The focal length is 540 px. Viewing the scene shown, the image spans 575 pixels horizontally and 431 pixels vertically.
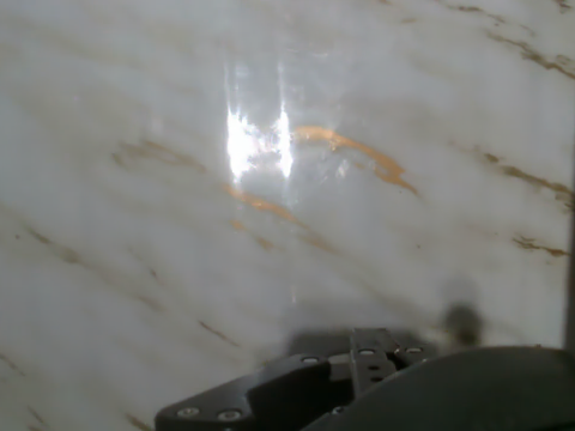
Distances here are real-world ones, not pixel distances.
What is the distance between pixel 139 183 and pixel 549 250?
32.8 cm

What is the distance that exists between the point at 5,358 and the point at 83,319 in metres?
0.069

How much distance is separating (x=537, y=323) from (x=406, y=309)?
0.336 ft

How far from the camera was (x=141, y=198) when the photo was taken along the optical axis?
0.431 m

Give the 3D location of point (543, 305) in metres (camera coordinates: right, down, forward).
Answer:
(0.201, 0.071, 0.431)

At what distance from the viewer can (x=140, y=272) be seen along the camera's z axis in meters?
0.431

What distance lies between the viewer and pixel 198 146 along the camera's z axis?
0.431m

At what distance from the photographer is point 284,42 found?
432 millimetres

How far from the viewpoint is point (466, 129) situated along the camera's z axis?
0.430 meters

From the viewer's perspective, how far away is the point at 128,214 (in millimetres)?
431

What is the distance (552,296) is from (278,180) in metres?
0.234

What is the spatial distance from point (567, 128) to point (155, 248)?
0.338m

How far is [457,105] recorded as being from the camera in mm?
430

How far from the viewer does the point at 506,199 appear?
0.430 meters

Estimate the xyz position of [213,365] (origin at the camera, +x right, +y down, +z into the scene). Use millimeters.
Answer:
(-59, 119, 429)

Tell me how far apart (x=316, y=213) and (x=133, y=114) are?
6.56 inches

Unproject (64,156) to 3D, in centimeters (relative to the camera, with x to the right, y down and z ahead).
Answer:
(-17.9, -4.7, 43.2)

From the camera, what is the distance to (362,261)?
0.431 metres
